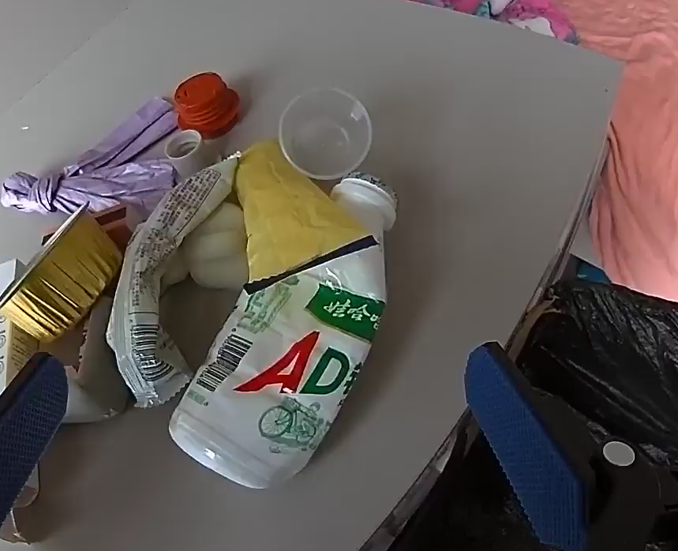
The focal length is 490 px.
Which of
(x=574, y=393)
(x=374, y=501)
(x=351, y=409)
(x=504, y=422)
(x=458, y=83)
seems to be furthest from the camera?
(x=574, y=393)

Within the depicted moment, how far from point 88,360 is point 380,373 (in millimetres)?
134

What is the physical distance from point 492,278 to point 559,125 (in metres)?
0.112

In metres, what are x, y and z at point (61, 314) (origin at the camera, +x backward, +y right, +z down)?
(-0.205, -0.132, 0.022)

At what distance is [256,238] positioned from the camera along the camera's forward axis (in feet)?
0.624

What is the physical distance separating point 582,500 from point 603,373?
1.042ft

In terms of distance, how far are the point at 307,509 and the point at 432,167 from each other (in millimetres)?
186

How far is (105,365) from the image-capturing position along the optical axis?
206 millimetres

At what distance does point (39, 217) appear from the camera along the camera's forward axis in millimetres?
305

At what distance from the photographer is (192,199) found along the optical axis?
22.6cm

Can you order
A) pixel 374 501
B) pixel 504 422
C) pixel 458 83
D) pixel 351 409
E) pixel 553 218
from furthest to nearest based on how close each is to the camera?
pixel 458 83 > pixel 553 218 > pixel 351 409 > pixel 374 501 > pixel 504 422

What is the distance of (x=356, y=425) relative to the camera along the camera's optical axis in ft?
0.666

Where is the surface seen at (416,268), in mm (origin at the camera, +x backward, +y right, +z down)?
(-234, 38, -3)

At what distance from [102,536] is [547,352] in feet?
1.022

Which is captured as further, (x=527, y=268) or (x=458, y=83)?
(x=458, y=83)

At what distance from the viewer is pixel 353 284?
20.0 centimetres

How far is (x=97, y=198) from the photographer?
28.5 centimetres

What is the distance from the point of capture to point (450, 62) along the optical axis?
0.989 ft

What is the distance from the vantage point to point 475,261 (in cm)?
23.0

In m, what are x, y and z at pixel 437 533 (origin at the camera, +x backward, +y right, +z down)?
(-0.349, 0.086, 0.210)

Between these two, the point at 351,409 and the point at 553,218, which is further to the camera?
the point at 553,218

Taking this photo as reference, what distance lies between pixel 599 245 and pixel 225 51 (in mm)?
733

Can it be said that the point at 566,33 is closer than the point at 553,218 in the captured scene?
No
